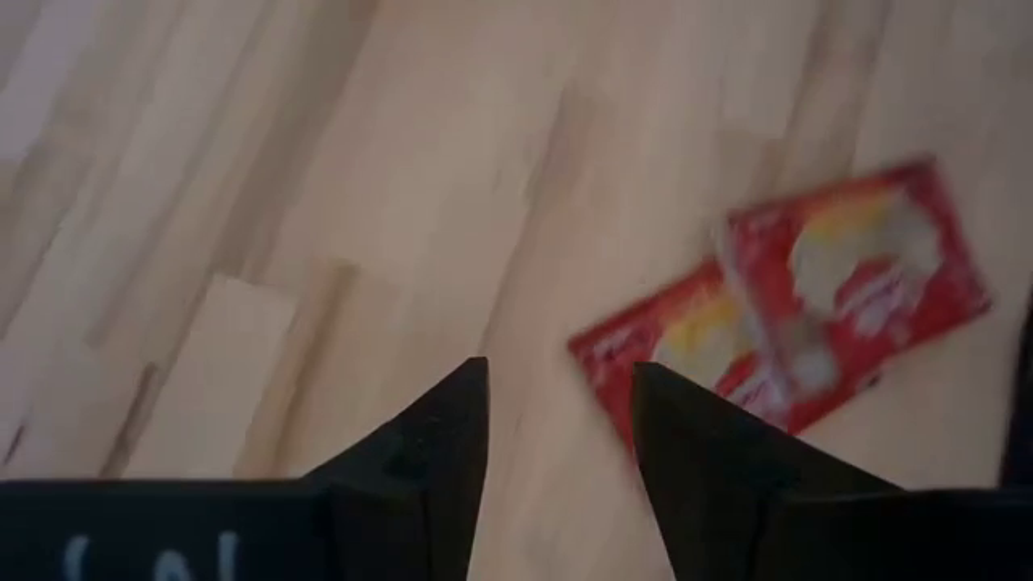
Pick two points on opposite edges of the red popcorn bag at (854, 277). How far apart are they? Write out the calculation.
Real span ≈ 10.4 cm
Edge pixels: (818, 190), (887, 357)
Span in pixels = √((887 - 818)² + (357 - 190)²) = 181 px
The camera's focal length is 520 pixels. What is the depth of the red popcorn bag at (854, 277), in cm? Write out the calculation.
Distance = focal length · real span / span in pixels = 520 · 10.4 / 181 = 29.9 cm
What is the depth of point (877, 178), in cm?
31.8
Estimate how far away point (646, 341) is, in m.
0.276
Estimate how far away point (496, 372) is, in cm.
27.1
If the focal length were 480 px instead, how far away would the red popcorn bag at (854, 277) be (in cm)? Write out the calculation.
Distance = focal length · real span / span in pixels = 480 · 10.4 / 181 = 27.6 cm
